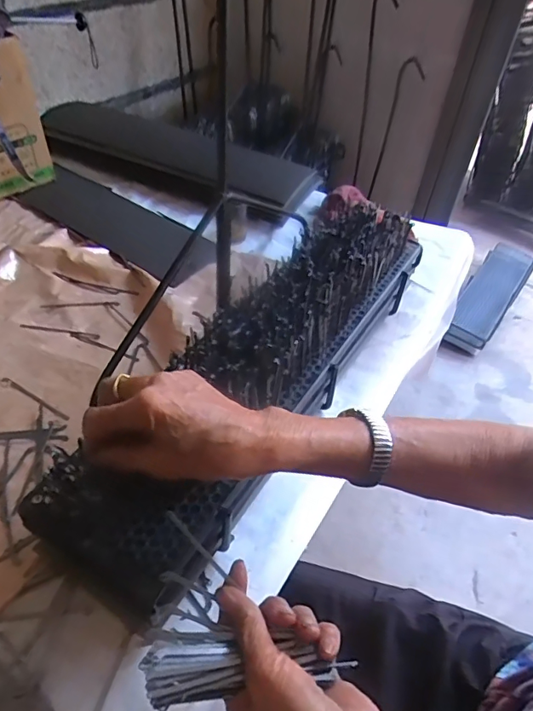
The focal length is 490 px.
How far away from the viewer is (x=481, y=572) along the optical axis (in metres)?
1.086

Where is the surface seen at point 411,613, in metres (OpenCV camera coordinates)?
(0.144, 0.255, 0.482)

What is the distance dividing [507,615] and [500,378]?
2.767ft

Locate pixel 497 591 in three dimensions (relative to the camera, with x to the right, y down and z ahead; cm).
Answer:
(51.0, 52.0, 107.5)

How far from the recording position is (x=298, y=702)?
0.867ft

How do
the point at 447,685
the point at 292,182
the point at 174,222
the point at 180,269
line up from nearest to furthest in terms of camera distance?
the point at 447,685, the point at 180,269, the point at 174,222, the point at 292,182

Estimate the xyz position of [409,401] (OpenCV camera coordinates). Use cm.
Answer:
(43.5, 14.2, 148.6)

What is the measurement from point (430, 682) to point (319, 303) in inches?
14.68

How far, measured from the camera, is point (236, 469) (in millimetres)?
326

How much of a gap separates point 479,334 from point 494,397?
278 millimetres

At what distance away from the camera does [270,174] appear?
105.0 centimetres

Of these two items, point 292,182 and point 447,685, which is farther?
point 292,182

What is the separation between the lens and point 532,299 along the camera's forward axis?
1902 millimetres

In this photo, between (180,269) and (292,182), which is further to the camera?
(292,182)

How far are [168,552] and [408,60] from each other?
1403 mm

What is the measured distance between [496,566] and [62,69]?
1.654m

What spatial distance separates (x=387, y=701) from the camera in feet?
1.349

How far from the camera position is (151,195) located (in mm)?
1007

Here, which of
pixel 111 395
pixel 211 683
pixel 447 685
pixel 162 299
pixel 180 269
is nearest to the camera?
pixel 211 683

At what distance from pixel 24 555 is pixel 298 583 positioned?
0.281 metres

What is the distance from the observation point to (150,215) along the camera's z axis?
3.088ft

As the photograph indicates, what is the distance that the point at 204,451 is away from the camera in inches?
12.57
